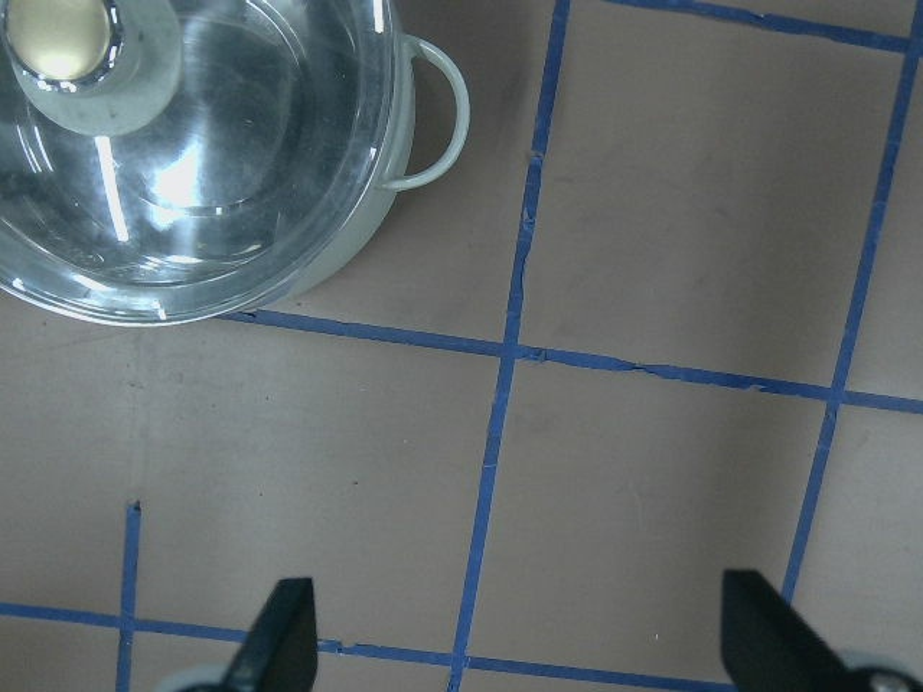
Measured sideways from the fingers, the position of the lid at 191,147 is 6 inches to the left.
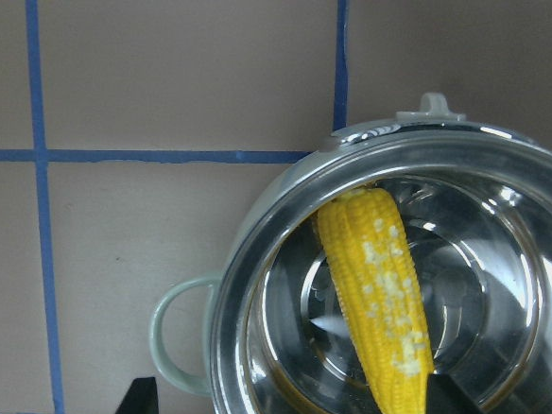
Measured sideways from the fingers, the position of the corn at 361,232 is 2 inches to the right.
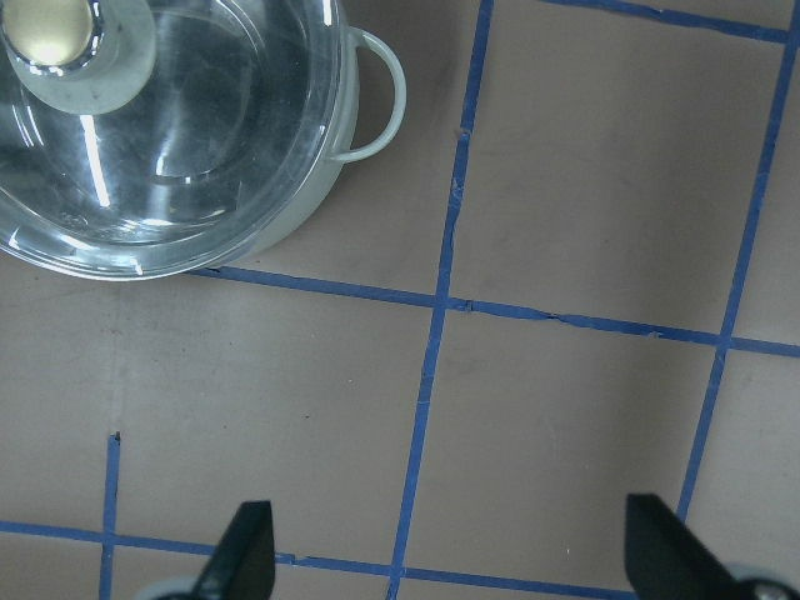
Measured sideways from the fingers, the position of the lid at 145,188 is 7 inches to the left.
